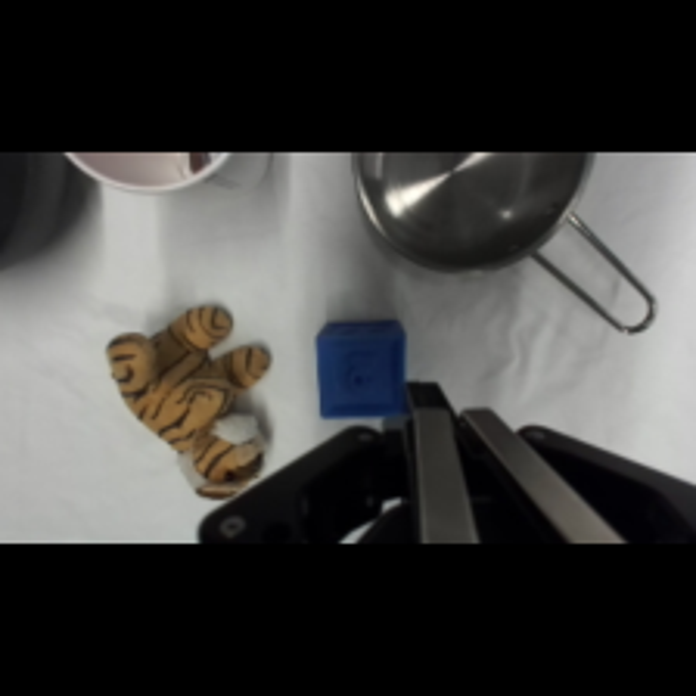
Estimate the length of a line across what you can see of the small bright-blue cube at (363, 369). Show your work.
Physical size ~ 5.4 cm
Edges: (318, 369), (402, 369)
Size in pixels = 402 - 318 = 84 px
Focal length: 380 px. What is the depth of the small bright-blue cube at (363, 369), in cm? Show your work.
Depth = focal length * physical size / size in pixels = 380 * 5.4 / 84 = 24.4 cm
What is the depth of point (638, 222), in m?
0.26
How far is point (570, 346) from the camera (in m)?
0.29
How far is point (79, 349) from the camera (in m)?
0.30
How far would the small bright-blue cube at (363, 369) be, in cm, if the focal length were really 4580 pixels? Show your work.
Depth = focal length * physical size / size in pixels = 4580 * 5.4 / 84 = 294.4 cm
